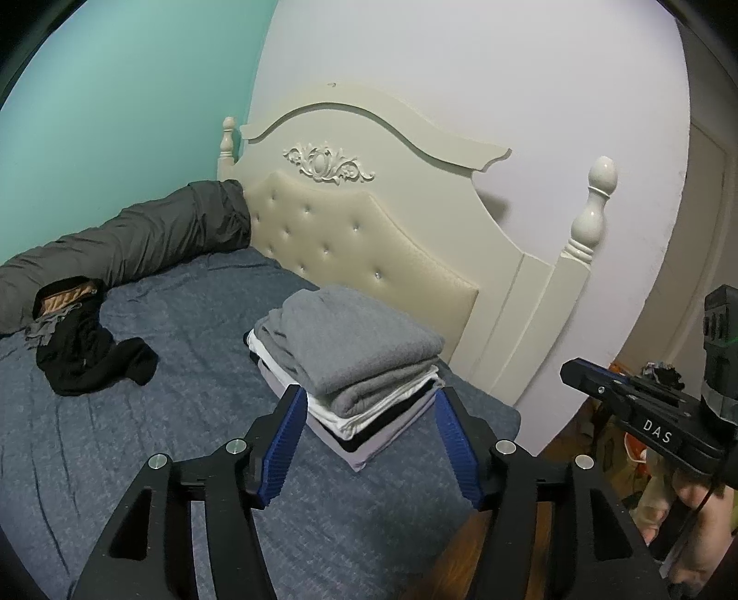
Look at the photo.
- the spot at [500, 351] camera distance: 591 mm
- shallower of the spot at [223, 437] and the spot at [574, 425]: the spot at [223, 437]
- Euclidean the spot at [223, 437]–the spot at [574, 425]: 1614 mm
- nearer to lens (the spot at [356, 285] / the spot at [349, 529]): the spot at [349, 529]
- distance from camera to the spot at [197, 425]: 441 mm
